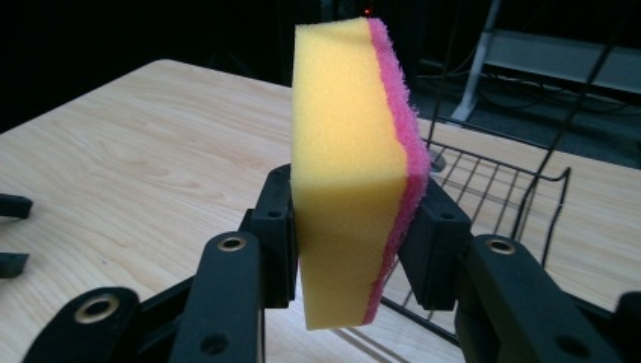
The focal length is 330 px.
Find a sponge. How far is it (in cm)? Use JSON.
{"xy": [359, 152], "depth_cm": 7.5}
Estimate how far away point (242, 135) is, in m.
0.434
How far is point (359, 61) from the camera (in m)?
0.092
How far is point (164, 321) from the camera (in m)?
0.065
